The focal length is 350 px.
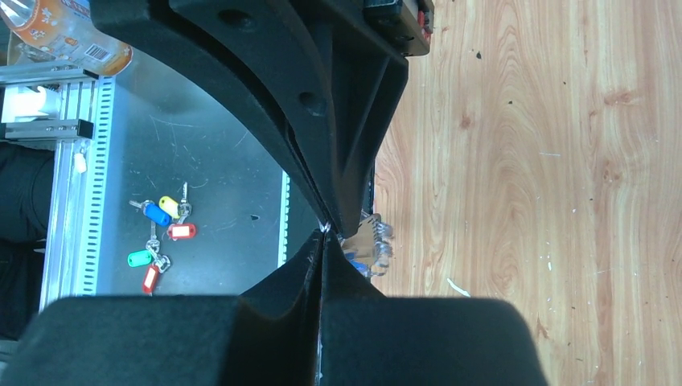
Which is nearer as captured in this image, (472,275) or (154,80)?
(472,275)

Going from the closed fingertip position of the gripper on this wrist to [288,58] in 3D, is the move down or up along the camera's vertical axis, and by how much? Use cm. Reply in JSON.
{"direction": "up", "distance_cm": 4.9}

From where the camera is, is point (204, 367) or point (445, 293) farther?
point (445, 293)

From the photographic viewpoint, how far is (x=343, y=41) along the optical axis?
0.335 ft

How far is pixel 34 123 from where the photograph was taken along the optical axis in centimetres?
62.4

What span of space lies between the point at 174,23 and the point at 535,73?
0.459 metres

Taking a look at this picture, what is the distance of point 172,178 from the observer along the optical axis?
0.556 m

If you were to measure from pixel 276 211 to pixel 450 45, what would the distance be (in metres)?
0.328

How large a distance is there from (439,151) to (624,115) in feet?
0.681

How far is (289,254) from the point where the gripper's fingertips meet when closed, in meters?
0.352

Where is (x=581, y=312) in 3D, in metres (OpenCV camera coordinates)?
(0.276, 0.137, 0.387)

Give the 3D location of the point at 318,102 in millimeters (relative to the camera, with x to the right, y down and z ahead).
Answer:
(-5, -24, 95)

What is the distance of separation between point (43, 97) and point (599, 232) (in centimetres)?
90.1

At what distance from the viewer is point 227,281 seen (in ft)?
1.684

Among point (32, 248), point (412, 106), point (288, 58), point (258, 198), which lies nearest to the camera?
point (288, 58)

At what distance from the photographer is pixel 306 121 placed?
10.1 centimetres

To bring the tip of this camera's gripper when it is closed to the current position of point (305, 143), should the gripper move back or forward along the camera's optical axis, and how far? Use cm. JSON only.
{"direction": "back", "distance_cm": 4.0}

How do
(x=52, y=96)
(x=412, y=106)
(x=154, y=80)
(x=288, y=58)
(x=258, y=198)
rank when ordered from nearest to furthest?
(x=288, y=58) → (x=412, y=106) → (x=258, y=198) → (x=154, y=80) → (x=52, y=96)

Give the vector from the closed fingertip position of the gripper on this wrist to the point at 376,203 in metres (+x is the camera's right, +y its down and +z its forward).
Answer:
(0.058, -0.002, 0.313)

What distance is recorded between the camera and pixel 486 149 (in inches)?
16.97

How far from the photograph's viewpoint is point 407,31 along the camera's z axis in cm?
11.0

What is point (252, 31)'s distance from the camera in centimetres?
7.0

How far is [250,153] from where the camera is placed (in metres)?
0.520

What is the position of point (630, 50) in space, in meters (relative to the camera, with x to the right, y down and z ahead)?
(0.338, -0.163, 0.397)

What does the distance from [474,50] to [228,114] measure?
0.365 metres

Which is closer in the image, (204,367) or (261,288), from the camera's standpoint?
(204,367)

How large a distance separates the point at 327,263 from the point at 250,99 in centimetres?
5.2
